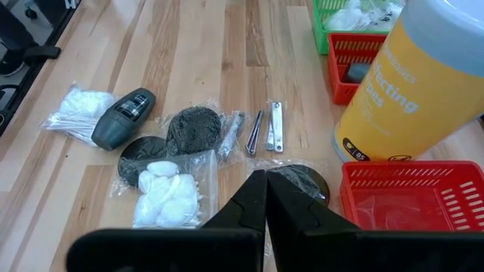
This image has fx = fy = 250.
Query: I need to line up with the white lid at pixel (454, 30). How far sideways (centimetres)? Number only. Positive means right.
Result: 12.7
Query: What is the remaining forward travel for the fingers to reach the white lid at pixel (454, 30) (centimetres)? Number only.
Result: 7.9
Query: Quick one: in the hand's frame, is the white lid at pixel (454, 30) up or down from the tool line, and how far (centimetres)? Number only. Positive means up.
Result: 6.5
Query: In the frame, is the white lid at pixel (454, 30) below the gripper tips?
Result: no
